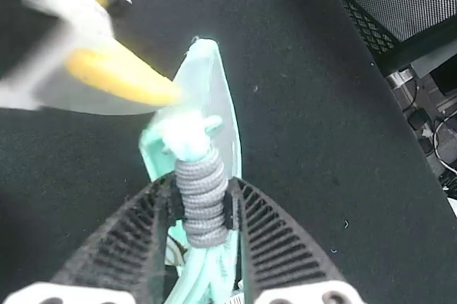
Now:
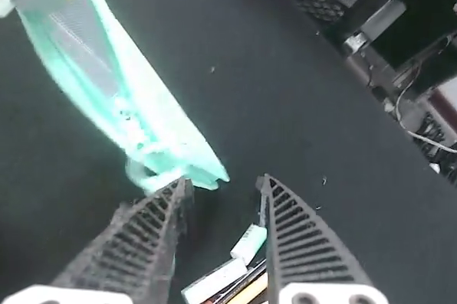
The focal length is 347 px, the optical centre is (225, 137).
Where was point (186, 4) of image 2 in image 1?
[239, 17]
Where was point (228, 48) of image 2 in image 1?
[273, 69]
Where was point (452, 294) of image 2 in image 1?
out of view
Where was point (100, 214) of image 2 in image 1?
hidden
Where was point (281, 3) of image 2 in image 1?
[334, 29]
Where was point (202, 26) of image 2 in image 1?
[250, 42]
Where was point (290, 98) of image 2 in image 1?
[326, 131]
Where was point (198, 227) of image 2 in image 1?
hidden
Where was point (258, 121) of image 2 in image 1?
[289, 150]
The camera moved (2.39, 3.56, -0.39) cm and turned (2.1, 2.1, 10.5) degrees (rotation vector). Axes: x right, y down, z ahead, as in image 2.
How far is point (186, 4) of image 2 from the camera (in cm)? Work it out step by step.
Same point in image 1: (239, 17)
Lens distortion: small
With the camera's turn undone = (239, 17) rotated by (-2.1, -2.1, -10.5) degrees = (206, 32)
Disparity in y = 32 - 4 = 28 px
Pixels from centre = 32 - 137 = -105 px
Depth = (focal length * move down - pixels from centre * move ahead) / disparity = (347 * 3.56 - (-105) * (-0.39)) / 28 = (1235.32 - 40.95) / 28 = 1194.37 / 28 = 42.7 cm
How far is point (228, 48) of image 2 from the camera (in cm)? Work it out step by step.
Same point in image 1: (273, 69)
Lens distortion: small
With the camera's turn undone = (273, 69) rotated by (-2.1, -2.1, -10.5) degrees = (248, 76)
Disparity in y = 76 - 48 = 28 px
Pixels from centre = 76 - 137 = -61 px
Depth = (focal length * move down - pixels from centre * move ahead) / disparity = (347 * 3.56 - (-61) * (-0.39)) / 28 = (1235.32 - 23.79) / 28 = 1211.53 / 28 = 43.3 cm
